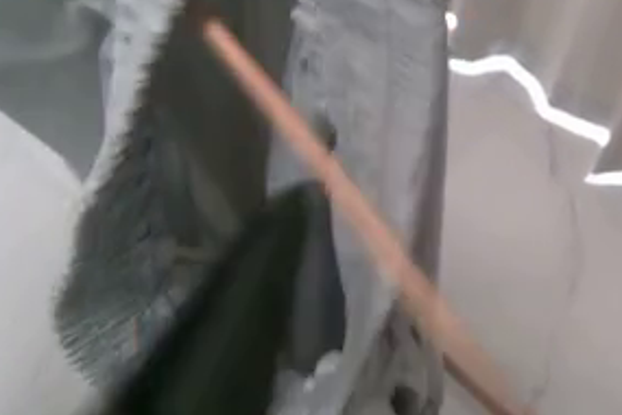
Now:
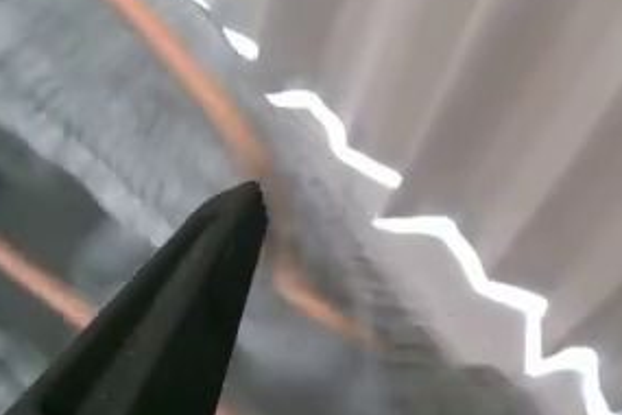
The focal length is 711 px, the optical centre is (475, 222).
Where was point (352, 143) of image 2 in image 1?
[554, 102]
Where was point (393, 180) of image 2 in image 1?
[602, 135]
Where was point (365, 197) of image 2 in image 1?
[574, 154]
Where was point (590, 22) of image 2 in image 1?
out of view
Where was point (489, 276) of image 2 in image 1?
out of view
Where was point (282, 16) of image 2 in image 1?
out of view
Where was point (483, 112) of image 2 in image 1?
out of view
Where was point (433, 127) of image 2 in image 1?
out of view
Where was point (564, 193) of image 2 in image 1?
out of view
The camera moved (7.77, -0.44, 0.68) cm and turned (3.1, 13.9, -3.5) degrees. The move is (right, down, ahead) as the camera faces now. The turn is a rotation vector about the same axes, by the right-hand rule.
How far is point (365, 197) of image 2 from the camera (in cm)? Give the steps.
Same point in image 1: (574, 154)
Lens distortion: small
Corrected for the turn = (574, 154) rotated by (-3.1, -13.9, 3.5) degrees = (403, 194)
Shift in x = 403 - 365 = 38 px
Pixels from centre = 403 - 475 = -72 px
Depth = (focal length × move right - pixels from centre × move ahead) / shift = (711 × 7.77 - (-72) × 0.68) / 38 = (5524.47 - (-48.96)) / 38 = 5573.43 / 38 = 146.7 cm
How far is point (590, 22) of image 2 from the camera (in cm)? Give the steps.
Same point in image 1: out of view, so can't triangulate
Depth ≈ 105.5 cm
